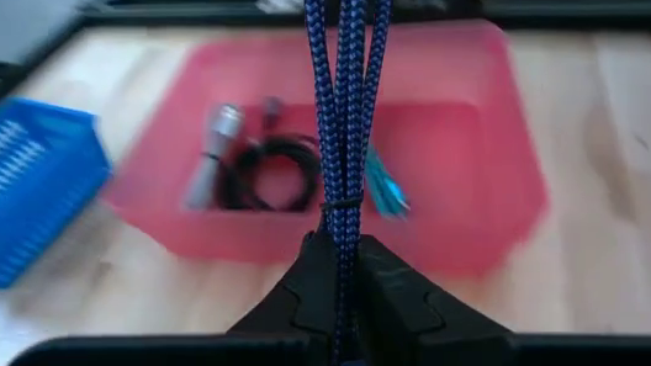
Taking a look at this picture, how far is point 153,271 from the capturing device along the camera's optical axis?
0.28 meters

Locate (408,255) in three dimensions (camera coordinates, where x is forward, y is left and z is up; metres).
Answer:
(0.235, -0.048, -0.042)

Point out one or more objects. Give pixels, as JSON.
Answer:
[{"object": "dangling blue-black braided cable", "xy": [344, 93]}]

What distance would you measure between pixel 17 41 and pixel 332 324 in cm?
332.0

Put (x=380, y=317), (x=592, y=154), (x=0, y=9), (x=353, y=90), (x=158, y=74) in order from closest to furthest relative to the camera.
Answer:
(x=380, y=317) < (x=353, y=90) < (x=592, y=154) < (x=158, y=74) < (x=0, y=9)

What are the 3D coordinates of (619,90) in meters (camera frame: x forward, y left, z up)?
(0.334, -0.240, 0.076)

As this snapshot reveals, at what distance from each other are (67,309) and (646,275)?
36.9 cm

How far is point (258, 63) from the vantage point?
349mm

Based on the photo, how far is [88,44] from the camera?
0.51 m

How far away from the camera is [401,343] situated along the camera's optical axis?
6.3 centimetres

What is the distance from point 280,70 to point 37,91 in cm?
32.1

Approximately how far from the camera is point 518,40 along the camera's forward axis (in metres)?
0.40

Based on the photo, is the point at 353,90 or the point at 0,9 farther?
the point at 0,9

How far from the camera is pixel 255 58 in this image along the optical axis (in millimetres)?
346

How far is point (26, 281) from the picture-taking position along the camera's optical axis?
0.952 feet

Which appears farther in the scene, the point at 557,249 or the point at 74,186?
the point at 74,186

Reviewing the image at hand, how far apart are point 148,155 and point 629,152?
343 millimetres

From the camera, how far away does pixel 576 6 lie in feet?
1.28
